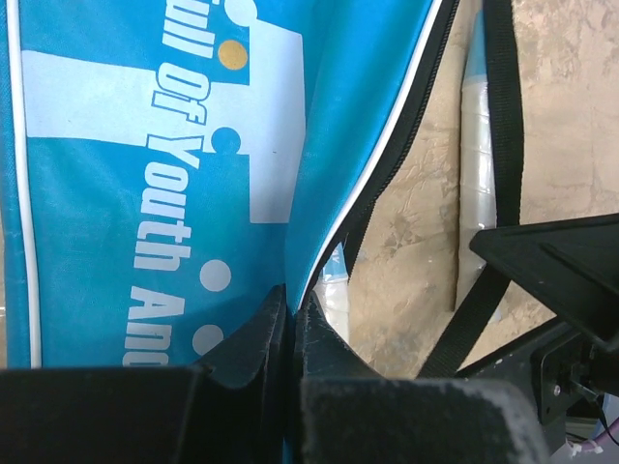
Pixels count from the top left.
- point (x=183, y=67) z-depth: 15.0cm
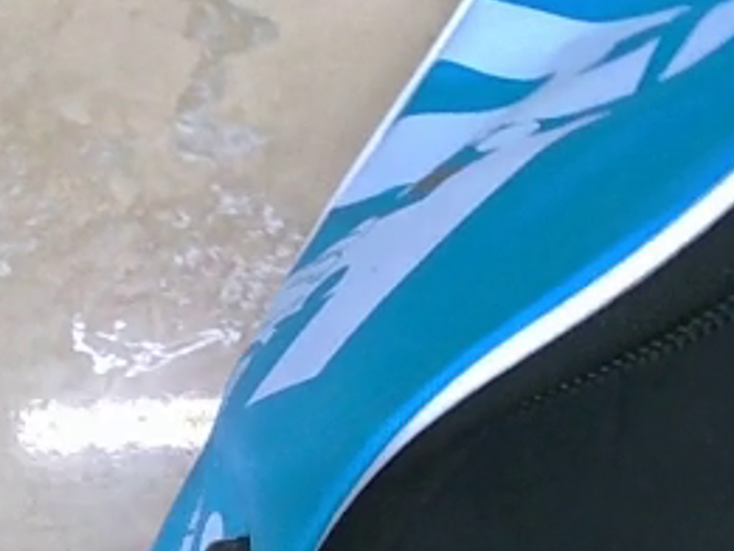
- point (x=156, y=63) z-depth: 37.1cm
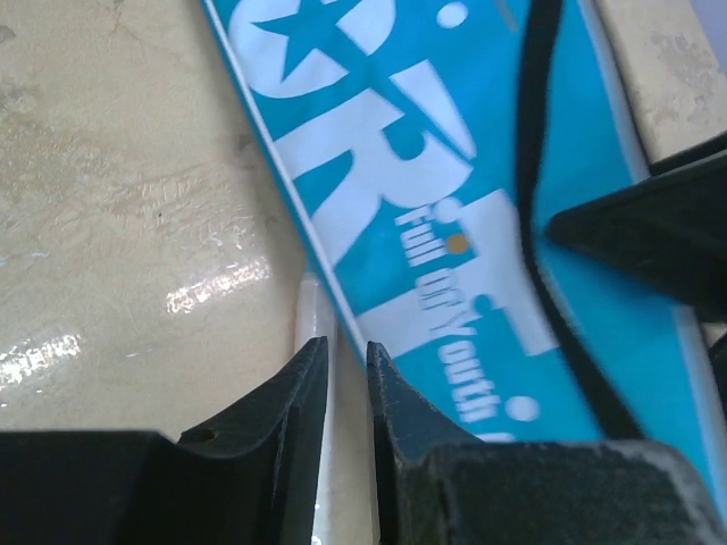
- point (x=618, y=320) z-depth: 19.7cm
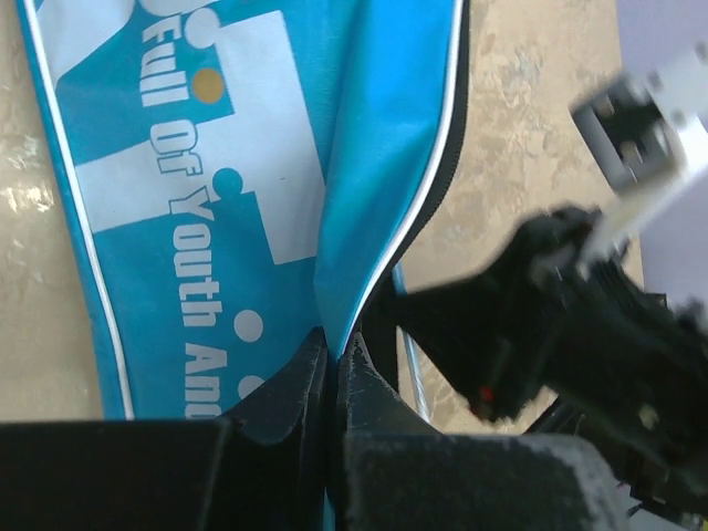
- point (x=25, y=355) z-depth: 18.9cm
